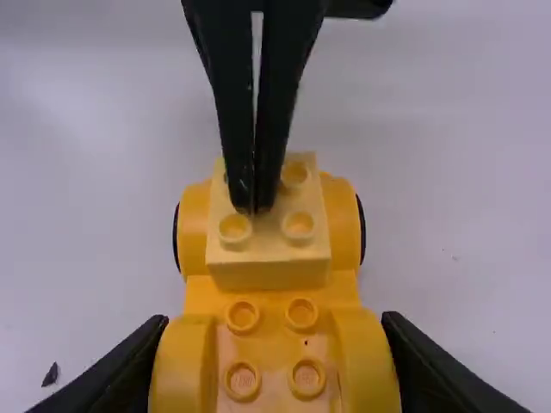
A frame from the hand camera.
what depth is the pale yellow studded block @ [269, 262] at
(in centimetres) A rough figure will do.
Looks like 9 cm.
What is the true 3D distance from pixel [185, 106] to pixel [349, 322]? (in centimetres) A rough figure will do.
Best guess: 15 cm.
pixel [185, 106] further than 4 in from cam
yep
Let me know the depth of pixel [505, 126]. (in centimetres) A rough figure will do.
Looks like 17 cm.
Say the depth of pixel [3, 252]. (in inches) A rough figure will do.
It's about 5 in away.
